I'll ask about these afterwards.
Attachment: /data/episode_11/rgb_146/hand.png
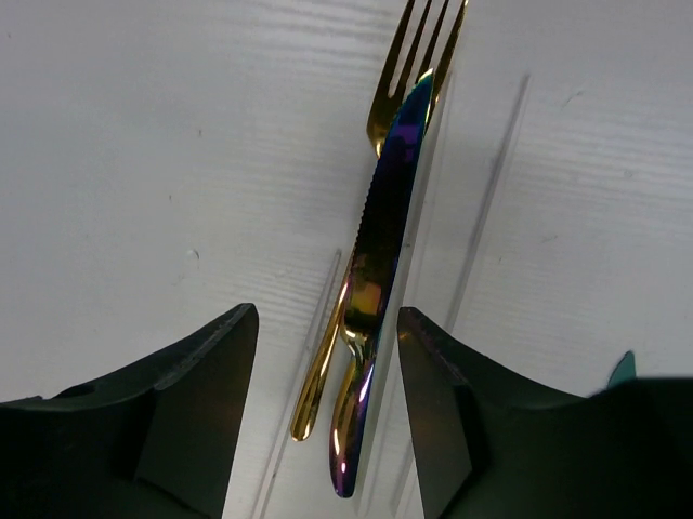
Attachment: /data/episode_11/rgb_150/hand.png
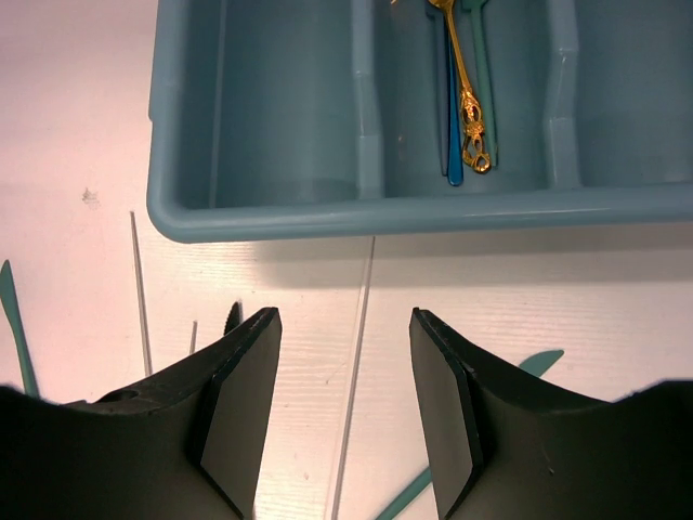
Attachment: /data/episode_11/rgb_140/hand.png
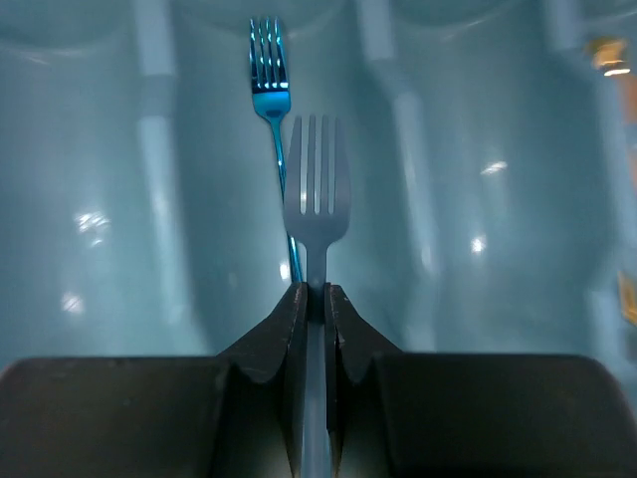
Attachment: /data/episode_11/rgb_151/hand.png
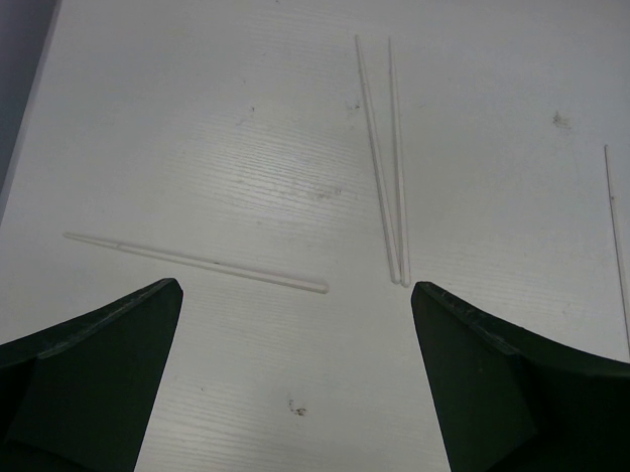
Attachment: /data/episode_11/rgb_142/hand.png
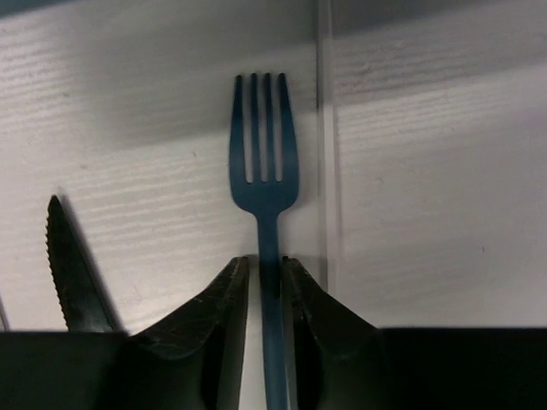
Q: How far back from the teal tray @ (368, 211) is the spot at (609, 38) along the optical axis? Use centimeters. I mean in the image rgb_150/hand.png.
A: 7.1
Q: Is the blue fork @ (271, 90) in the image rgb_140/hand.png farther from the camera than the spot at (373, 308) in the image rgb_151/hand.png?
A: No
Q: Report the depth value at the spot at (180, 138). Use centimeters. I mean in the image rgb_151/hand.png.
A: 34.8
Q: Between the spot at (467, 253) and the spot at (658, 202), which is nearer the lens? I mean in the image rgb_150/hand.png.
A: spot at (658, 202)
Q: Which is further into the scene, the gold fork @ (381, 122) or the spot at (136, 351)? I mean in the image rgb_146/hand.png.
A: spot at (136, 351)
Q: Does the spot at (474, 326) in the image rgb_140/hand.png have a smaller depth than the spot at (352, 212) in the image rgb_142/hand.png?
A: No
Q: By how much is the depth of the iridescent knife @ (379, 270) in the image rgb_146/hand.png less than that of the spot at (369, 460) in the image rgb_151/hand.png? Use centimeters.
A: 14.0
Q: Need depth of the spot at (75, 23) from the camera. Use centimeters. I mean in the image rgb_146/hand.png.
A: 16.1
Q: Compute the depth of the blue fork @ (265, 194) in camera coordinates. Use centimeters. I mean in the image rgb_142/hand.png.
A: 14.2
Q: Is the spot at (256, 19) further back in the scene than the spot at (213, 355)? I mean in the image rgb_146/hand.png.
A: Yes
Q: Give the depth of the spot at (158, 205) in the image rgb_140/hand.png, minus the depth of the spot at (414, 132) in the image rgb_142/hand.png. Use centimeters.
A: 2.3
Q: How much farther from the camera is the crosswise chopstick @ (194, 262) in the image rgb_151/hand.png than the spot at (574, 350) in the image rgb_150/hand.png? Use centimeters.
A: 4.9
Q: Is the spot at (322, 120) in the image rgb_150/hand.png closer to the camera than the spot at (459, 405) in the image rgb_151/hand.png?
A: No
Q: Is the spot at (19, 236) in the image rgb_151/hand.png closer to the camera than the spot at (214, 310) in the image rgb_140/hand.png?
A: No
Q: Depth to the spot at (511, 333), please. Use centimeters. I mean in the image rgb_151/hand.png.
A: 9.1
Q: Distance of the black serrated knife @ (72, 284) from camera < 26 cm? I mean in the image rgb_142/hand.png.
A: Yes
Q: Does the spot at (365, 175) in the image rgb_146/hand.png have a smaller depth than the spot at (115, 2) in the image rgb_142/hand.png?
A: No
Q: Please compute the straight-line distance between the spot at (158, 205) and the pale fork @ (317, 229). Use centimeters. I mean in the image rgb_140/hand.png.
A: 7.4
